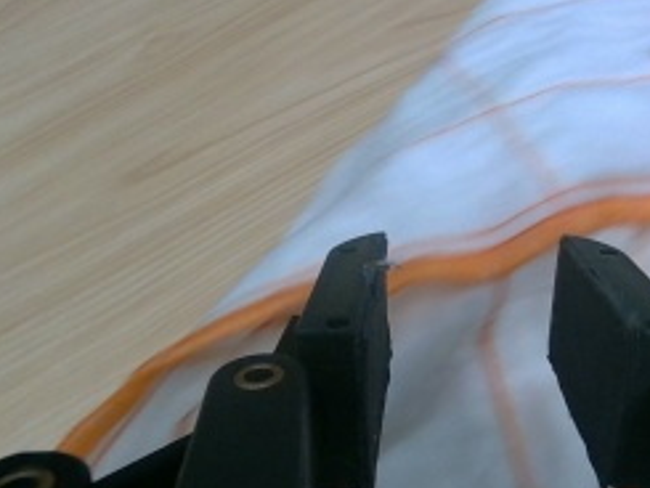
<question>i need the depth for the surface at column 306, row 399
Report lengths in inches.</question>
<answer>2.7 inches</answer>
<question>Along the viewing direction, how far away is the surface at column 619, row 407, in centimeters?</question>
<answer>7.0 centimeters</answer>
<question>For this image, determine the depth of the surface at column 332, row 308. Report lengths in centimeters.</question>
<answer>8.0 centimeters</answer>
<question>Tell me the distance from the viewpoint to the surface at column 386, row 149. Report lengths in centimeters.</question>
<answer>17.2 centimeters</answer>
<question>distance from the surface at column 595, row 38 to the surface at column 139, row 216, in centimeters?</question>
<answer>15.7 centimeters</answer>
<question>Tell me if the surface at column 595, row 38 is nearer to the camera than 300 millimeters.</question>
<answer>yes</answer>
